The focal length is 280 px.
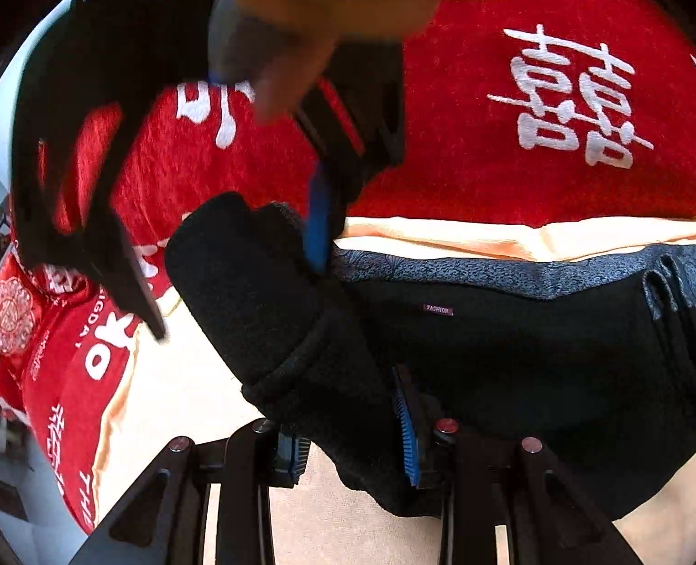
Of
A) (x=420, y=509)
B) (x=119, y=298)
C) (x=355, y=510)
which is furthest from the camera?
(x=355, y=510)

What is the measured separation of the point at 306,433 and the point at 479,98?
26.2 cm

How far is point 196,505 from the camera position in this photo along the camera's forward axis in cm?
5.0

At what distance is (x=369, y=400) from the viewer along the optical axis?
0.289ft

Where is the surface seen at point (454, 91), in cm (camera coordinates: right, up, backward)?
(8.7, 16.1, -18.5)

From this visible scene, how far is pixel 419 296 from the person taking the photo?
19.2 centimetres

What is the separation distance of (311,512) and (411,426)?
0.122 m

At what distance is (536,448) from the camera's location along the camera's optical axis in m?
0.058

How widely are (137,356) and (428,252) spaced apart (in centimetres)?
35.0

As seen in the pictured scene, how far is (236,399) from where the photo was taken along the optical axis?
0.662ft

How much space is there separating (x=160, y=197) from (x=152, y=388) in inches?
9.13

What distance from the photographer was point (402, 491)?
0.088 m

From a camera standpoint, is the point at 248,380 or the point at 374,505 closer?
the point at 248,380

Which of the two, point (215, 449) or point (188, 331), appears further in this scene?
point (188, 331)

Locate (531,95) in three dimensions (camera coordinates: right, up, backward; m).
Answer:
(0.159, 0.169, -0.169)

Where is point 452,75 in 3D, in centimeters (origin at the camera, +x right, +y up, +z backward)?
(8.3, 17.2, -17.4)

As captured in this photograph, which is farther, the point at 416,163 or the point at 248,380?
the point at 416,163

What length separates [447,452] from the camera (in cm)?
6.9

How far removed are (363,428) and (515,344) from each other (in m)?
0.123

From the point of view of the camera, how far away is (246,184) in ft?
0.920

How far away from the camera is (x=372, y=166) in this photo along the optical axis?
0.100 metres

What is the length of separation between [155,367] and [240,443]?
25.8 centimetres

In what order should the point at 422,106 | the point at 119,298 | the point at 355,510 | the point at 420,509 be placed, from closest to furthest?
the point at 119,298, the point at 420,509, the point at 355,510, the point at 422,106
